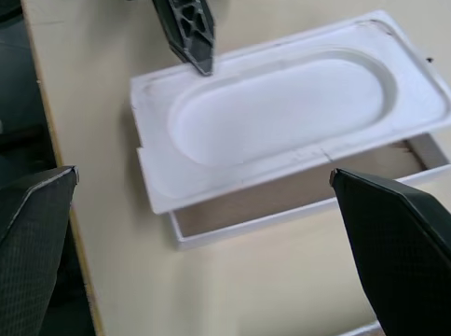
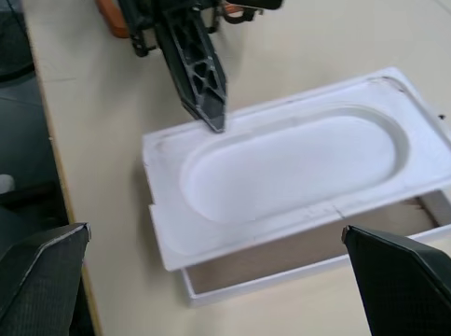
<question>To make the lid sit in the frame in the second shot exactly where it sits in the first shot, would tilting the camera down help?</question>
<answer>yes</answer>
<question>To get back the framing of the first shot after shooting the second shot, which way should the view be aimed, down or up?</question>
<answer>down</answer>
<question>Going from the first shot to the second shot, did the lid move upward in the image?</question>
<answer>no</answer>
